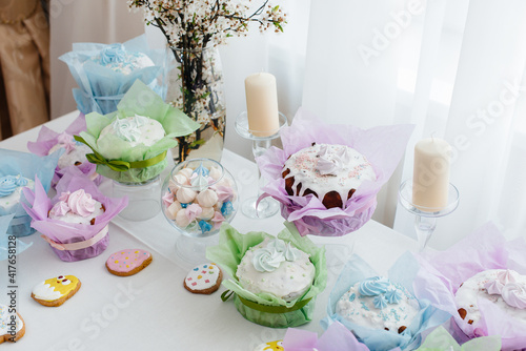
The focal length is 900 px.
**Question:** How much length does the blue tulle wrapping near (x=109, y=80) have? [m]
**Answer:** 0.20

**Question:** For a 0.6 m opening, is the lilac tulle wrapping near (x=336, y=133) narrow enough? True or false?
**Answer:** True

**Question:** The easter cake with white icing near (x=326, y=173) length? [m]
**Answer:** 0.16

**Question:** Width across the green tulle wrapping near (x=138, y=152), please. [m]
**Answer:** 0.19

